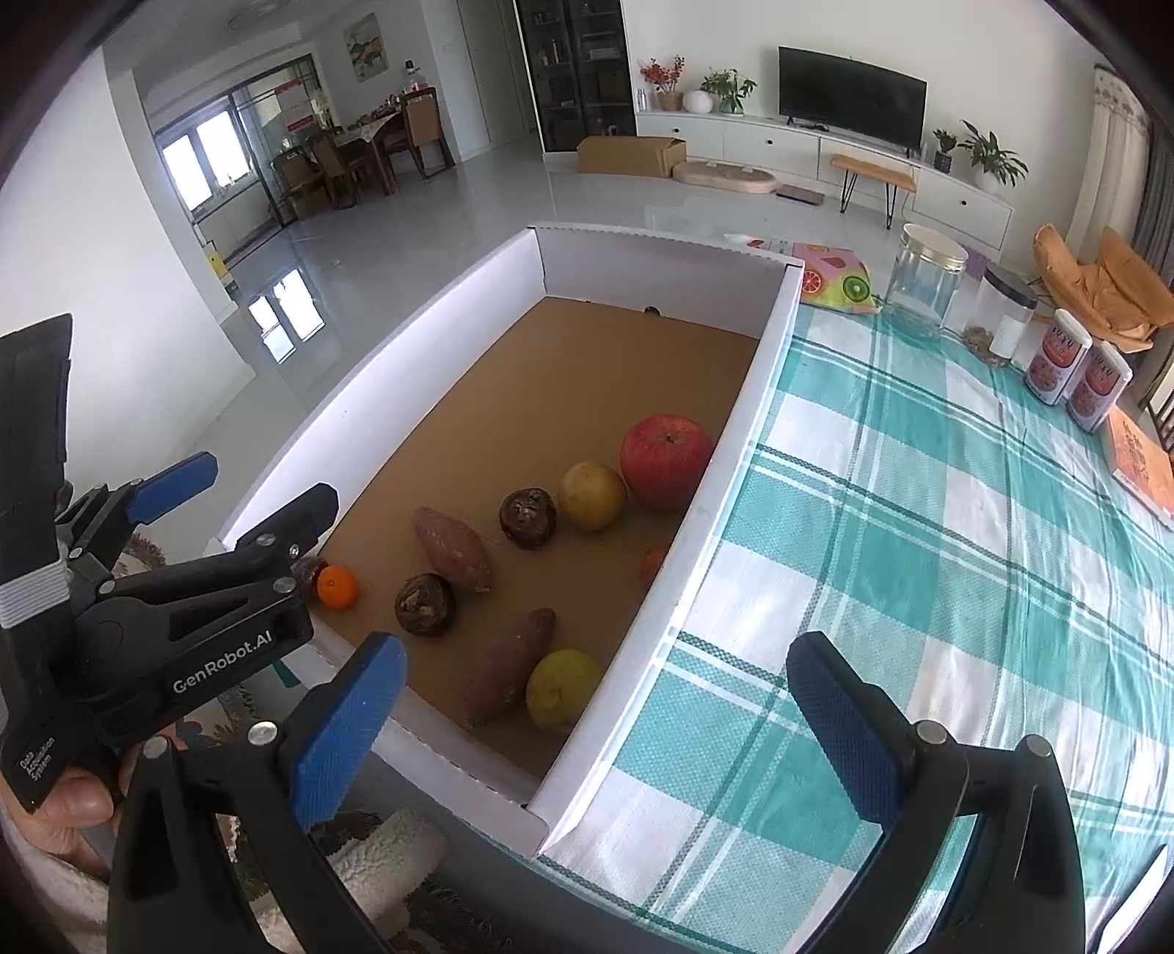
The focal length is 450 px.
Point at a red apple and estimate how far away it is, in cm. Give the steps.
Position in the image: (666, 452)
Edge pixels: (641, 503), (682, 416)
Apparent size = √((682 - 641)² + (503 - 416)²) = 96 px
True size ≈ 7.3 cm
Distance = focal length × true size / apparent size = 450 × 7.3 / 96 = 34.2 cm
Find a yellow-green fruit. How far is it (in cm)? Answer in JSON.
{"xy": [560, 687], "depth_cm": 24.9}
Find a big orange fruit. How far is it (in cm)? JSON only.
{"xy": [336, 588], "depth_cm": 32.7}
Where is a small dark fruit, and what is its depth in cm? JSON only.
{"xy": [425, 601], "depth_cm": 31.0}
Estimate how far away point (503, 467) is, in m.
0.40
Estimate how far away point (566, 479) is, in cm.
33.8
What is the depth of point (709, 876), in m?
0.19
